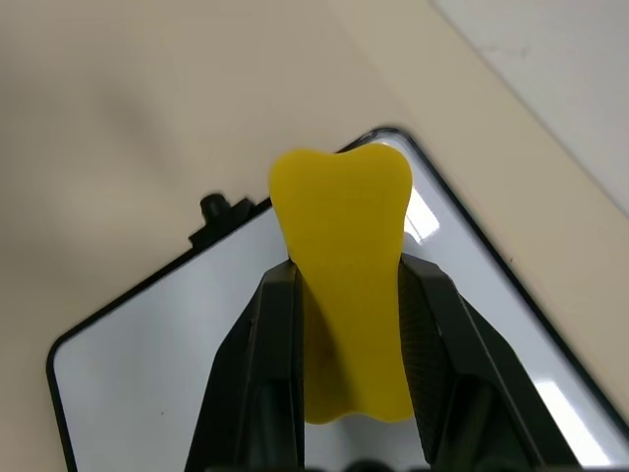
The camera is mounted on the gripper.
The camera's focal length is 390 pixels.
The depth of the yellow eraser at (344,285) is 93mm.
Point (440,19) appears at a camera distance of 173mm.
Judging by eye, point (294,351) is 66mm from the camera.
Relative to the camera, point (371,317) sits at a depth of 94mm.
